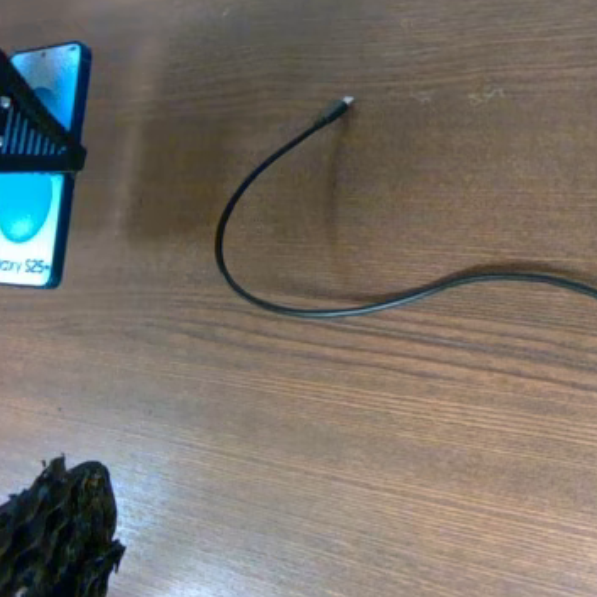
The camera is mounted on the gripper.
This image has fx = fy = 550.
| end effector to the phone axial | 0.237 m |
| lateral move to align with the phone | Left by 0.218 m |
